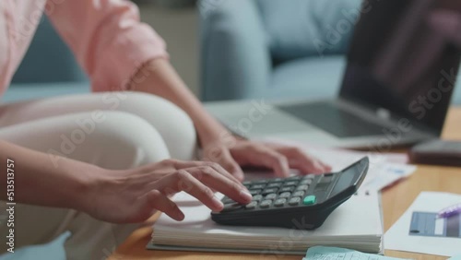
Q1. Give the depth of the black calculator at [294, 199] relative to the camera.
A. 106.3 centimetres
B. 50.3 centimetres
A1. A

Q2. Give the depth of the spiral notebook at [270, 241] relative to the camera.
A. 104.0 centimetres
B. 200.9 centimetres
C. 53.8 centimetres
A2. A

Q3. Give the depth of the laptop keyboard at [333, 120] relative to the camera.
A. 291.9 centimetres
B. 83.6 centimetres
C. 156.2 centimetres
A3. C

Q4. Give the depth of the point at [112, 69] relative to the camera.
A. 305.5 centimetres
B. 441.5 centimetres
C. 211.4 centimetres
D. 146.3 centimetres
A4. D

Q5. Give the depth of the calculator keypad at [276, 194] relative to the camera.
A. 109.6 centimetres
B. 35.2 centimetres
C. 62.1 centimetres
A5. A

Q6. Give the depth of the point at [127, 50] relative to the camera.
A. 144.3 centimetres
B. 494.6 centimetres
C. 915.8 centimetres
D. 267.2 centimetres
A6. A

